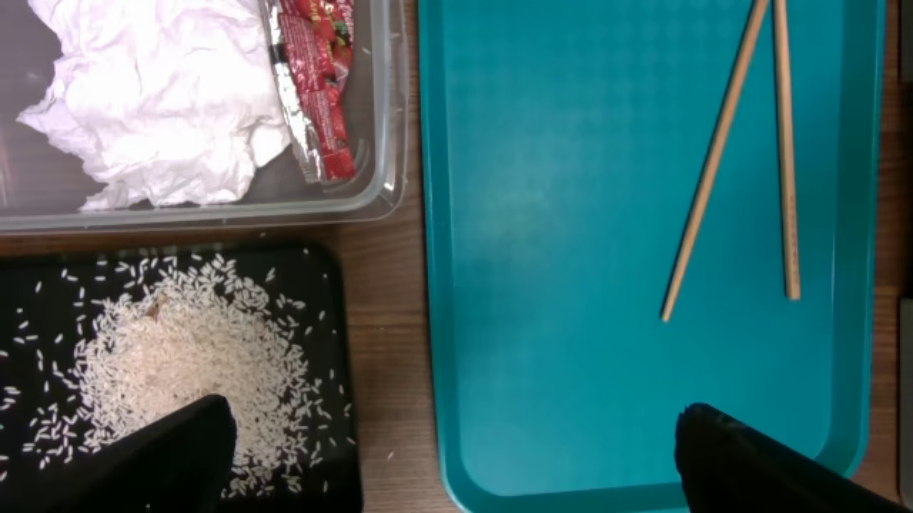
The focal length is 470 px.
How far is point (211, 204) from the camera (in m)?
0.263
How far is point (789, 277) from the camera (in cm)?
32.1
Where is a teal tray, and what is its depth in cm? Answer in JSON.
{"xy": [575, 86], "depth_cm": 30.4}
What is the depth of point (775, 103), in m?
0.312
